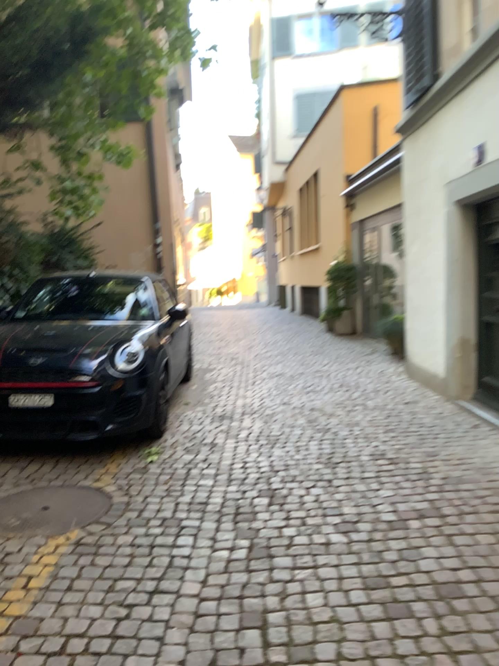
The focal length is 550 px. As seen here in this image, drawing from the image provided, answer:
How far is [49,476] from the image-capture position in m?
3.63

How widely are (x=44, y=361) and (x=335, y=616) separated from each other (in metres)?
2.95

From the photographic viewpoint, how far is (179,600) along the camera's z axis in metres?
2.27

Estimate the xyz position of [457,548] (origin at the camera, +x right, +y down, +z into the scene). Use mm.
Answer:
(955, 1019, 2516)

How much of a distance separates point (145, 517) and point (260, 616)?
1.06 metres

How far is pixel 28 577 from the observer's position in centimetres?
242

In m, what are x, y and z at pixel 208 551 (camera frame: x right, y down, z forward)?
(-0.19, 1.08, 2.64)

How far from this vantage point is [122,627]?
2.11 m

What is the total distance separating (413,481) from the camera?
3.33 metres

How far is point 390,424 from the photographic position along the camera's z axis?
4.54 m

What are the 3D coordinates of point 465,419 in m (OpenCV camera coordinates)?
(1.80, 0.77, 4.57)

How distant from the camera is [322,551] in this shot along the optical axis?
2586 millimetres

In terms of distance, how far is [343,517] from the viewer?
291 cm

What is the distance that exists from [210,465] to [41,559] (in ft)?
4.74

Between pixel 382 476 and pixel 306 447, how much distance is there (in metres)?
0.77

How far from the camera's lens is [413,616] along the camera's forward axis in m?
2.07
